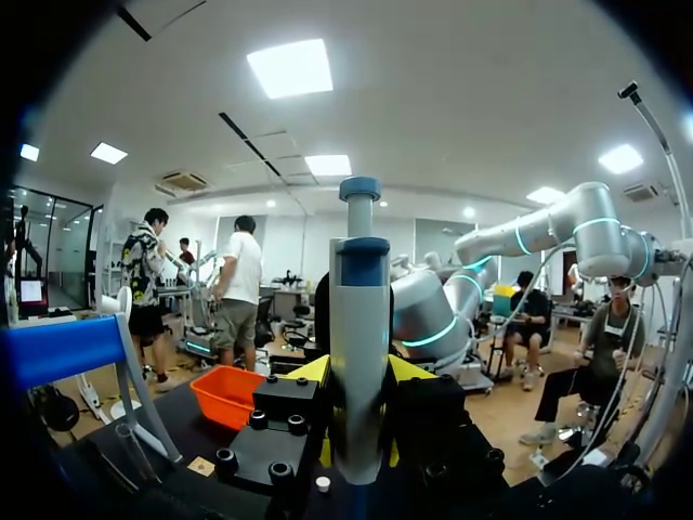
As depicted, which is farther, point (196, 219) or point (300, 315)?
point (196, 219)

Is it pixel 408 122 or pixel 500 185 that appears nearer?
pixel 408 122

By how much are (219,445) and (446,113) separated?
257.3cm

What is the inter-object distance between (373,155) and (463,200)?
203.0cm

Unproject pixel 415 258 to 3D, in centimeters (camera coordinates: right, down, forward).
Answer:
(135.3, -29.3, 524.1)

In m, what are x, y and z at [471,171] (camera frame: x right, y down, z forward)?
(1.655, -1.438, 2.814)

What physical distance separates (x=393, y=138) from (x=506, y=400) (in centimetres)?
300.6

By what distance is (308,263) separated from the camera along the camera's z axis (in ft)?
17.438

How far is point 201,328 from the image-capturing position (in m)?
2.298

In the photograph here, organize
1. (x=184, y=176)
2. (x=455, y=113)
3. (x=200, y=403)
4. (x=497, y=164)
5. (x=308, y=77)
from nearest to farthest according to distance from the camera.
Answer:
(x=200, y=403) → (x=308, y=77) → (x=455, y=113) → (x=497, y=164) → (x=184, y=176)

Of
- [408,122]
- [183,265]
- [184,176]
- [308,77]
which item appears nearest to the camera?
[308,77]

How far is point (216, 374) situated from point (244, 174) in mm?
3625

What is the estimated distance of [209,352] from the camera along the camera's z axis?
6.863 feet

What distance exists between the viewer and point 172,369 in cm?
168.5

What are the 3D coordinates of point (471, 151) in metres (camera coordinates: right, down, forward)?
(1.399, -1.467, 2.286)

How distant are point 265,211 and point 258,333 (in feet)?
12.599

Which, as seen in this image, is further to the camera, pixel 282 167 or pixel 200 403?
pixel 282 167

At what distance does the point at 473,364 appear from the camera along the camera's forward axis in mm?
1854

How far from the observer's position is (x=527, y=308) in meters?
2.195

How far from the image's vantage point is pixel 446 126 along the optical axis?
6.233 ft

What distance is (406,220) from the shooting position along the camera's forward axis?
5.264 m

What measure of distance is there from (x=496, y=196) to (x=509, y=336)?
8.879ft

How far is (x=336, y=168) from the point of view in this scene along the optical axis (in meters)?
3.080
